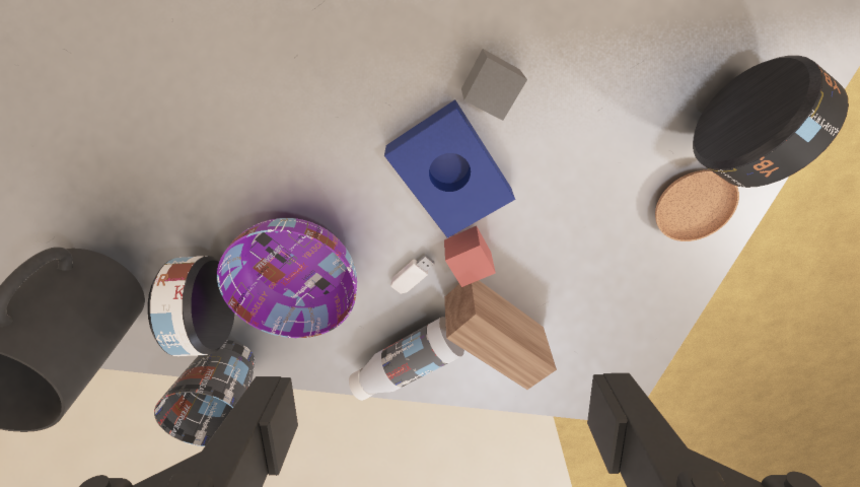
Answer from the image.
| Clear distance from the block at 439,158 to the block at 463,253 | 1.3 centimeters |
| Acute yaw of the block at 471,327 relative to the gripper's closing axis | 42° |
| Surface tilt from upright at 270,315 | 15° |
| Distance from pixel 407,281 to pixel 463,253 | 7.2 centimeters |
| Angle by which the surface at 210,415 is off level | 80° |
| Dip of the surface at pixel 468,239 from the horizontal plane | 90° |
